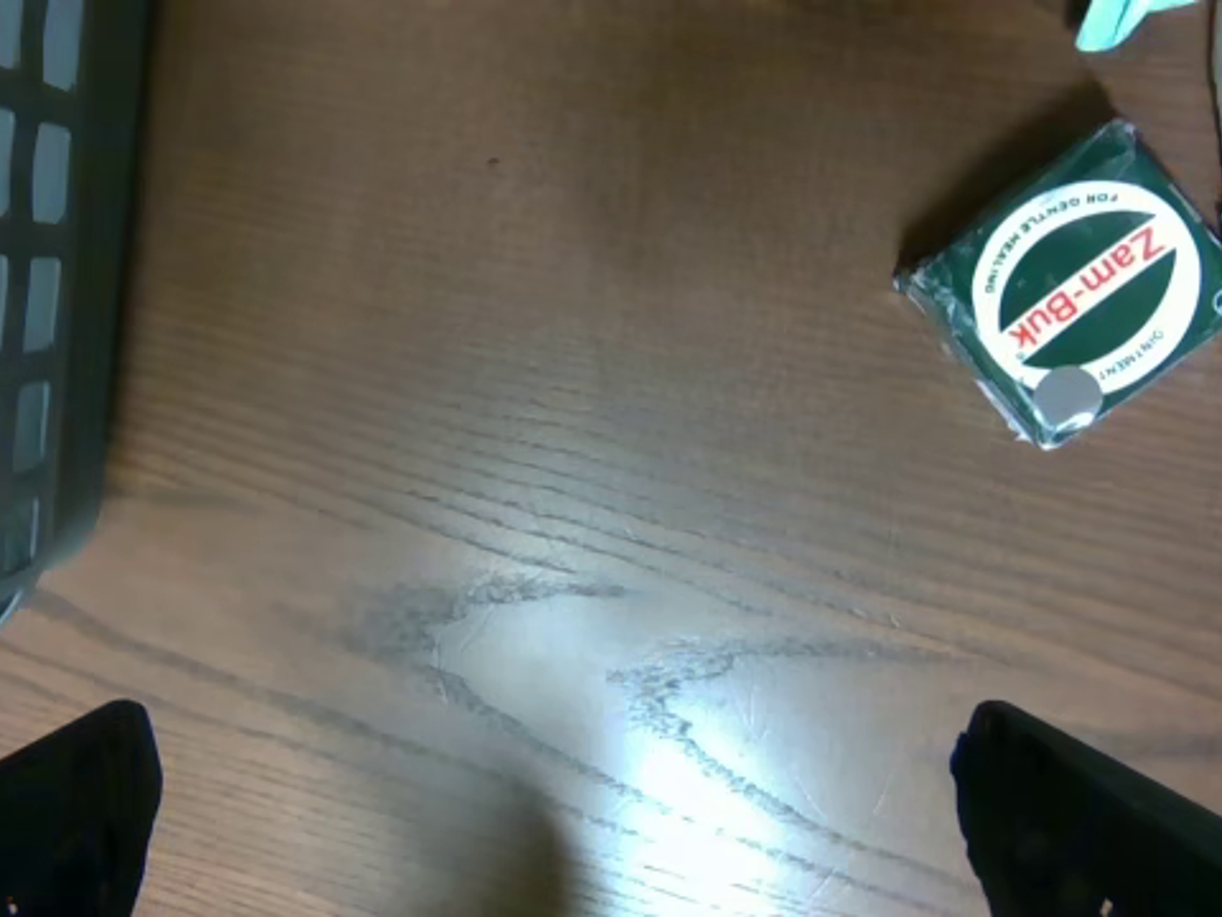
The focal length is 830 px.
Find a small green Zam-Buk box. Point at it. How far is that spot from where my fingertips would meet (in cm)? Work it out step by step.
Where the fingertips would meet: at (540, 753), depth: about 9.5 cm
Small green Zam-Buk box: at (1088, 284), depth: about 21.5 cm
Forward = object depth - fingertip depth = 21.5 - 9.5 = 12.0 cm
Right of the fingertips: about 14.2 cm
Down from the fingertips: about -8.0 cm
Total distance = sqrt(forward^2 + right^2 + down^2) = sqrt(12.0^2 + 14.2^2 + (-8.0)^2) = 20.2 cm
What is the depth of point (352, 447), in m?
0.28
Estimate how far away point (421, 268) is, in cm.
26.9
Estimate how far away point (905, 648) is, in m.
0.26
